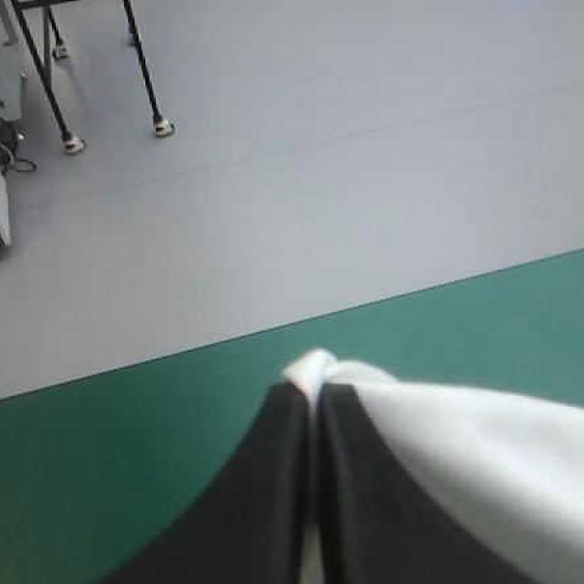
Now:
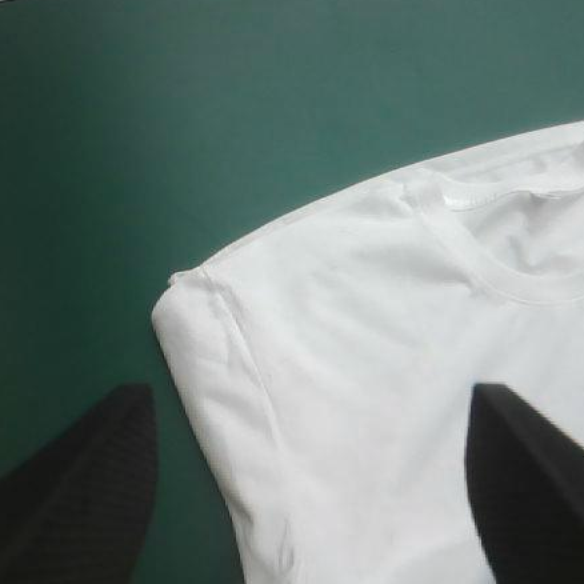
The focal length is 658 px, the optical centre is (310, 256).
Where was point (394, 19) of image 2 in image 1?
[448, 354]
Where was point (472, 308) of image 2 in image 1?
out of view
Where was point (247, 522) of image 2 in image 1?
out of view
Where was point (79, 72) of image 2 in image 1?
[198, 419]
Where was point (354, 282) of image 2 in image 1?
out of view
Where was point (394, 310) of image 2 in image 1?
out of view
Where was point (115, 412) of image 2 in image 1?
on the gripper
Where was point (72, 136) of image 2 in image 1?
[192, 477]
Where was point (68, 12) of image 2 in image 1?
[190, 368]
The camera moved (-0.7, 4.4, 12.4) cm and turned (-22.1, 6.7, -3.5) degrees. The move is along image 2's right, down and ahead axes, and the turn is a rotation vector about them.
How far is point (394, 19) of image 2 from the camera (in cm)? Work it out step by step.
Match in image 1: (448, 354)
Lens distortion: small
Corrected for the turn = (448, 354) rotated by (22.1, -6.7, 3.5) degrees = (372, 103)
Disparity in y = 103 - 19 = 84 px
Pixels from centre = 103 - 256 = -153 px
Depth = (focal length * move down - pixels from centre * move ahead) / disparity = (658 * 4.4 - (-153) * 12.4) / 84 = (2895.2 - (-1897.2)) / 84 = 4792.4 / 84 = 57.1 cm
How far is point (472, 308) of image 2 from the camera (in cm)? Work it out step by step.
Match in image 1: out of view, so can't triangulate
Depth: about 43.7 cm
